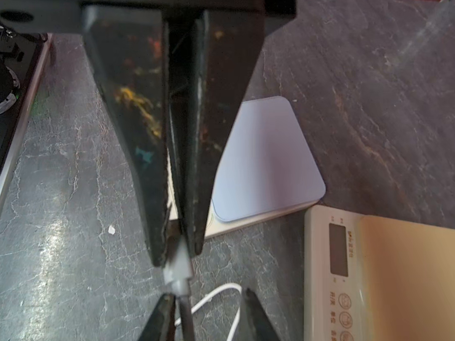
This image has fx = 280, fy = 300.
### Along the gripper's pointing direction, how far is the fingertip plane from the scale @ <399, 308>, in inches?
4.4 inches in the pointing direction.

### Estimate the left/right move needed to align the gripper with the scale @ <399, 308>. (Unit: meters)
That's 0.180 meters to the right.

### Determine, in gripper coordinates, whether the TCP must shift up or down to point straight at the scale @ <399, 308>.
It's down.

